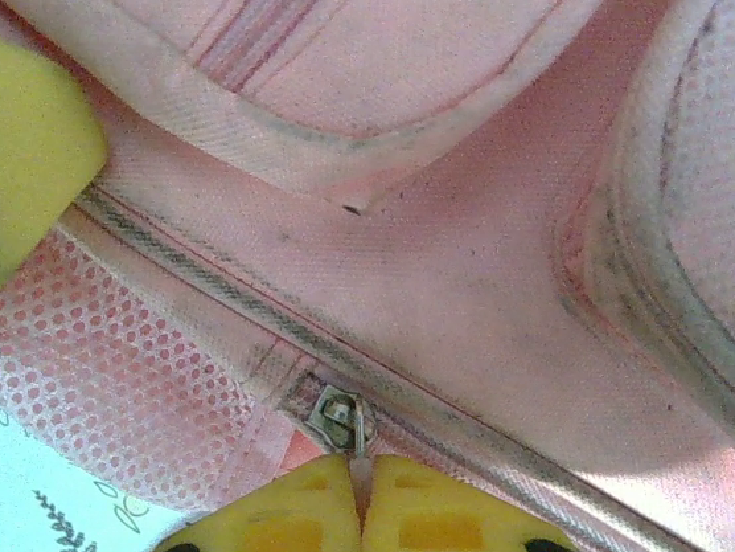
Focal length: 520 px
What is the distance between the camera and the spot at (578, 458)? 10.5 centimeters.
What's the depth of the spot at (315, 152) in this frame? 8.3 centimeters.
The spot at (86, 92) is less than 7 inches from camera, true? Yes.
